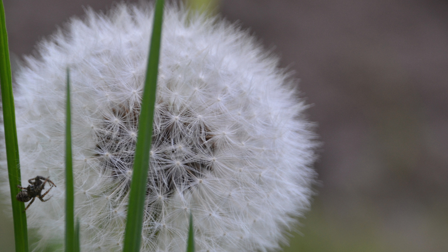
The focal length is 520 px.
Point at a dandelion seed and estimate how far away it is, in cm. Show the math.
Location: (192, 149)
Endpoints: (22, 68), (302, 213)
Size in the image = √((302 - 22)² + (213 - 68)²) = 315 px
Actual size ≈ 4.5 cm
Depth = focal length · actual size / size in the image = 520 · 4.5 / 315 = 7.4 cm
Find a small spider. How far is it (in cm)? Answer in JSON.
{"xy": [34, 190], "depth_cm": 6.4}
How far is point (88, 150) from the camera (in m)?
0.071
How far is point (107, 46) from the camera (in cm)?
7.7
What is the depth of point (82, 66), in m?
0.073
